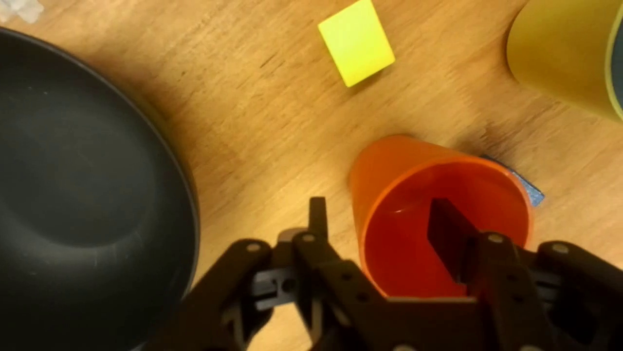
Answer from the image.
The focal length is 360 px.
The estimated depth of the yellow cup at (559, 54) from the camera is 162 mm.
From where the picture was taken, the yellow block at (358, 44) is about 176 mm away.
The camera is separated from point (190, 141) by 215 mm.
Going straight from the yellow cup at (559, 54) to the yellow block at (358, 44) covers 91 mm.
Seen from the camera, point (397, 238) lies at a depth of 217 mm.
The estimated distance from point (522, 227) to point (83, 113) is 235 mm.
